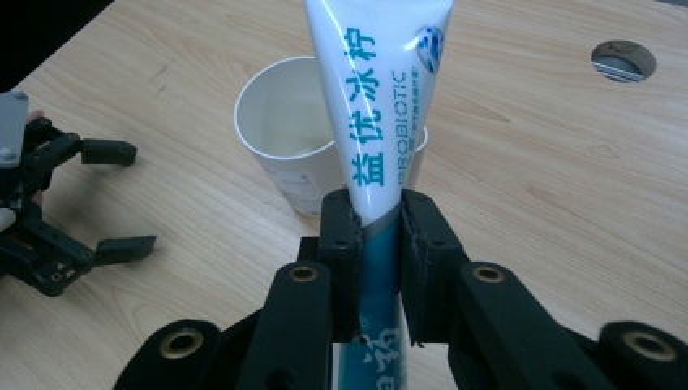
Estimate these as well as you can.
Relative to the camera, the white paper cup at pixel [283, 138] sits at a depth of 26.6 centimetres.
Of pixel [518, 116] and the toothpaste tube at pixel [382, 90], the one sitting further away is pixel [518, 116].
From the lens, pixel [536, 294] is about 23.7 centimetres away.
The Euclidean distance from the white paper cup at pixel [283, 138] to the toothpaste tube at pixel [382, 90] measures 18.8 centimetres.
The depth of pixel [649, 173] is 26.3 centimetres.
Pixel [313, 285] and pixel [536, 294] are 22.3 centimetres apart.
From the lens, pixel [159, 218] is about 30.6 centimetres away.
